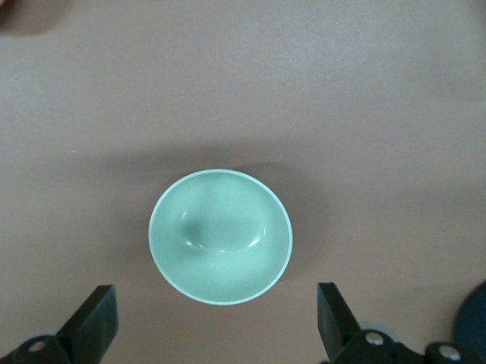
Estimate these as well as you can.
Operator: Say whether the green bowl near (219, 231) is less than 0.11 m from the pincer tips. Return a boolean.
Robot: false
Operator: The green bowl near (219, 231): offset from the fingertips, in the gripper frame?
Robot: 0.010 m left, 0.035 m down, 0.198 m forward
